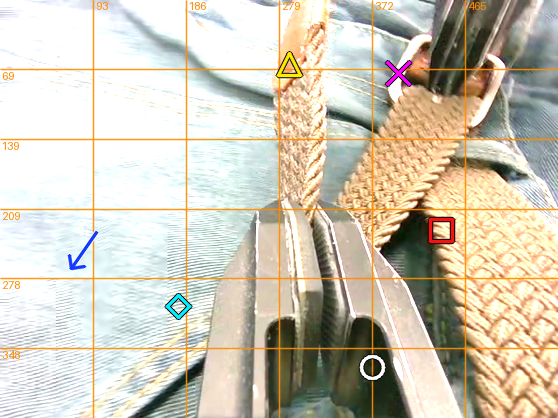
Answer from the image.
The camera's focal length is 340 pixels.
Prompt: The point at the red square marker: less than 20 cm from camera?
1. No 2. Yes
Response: 2.

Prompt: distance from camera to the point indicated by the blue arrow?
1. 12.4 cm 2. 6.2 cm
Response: 1.

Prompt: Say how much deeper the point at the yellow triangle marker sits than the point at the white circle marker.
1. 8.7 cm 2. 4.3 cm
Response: 2.

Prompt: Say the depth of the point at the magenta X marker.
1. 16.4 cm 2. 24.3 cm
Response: 1.

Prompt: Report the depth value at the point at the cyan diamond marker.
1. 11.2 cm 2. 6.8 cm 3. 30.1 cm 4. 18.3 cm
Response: 1.

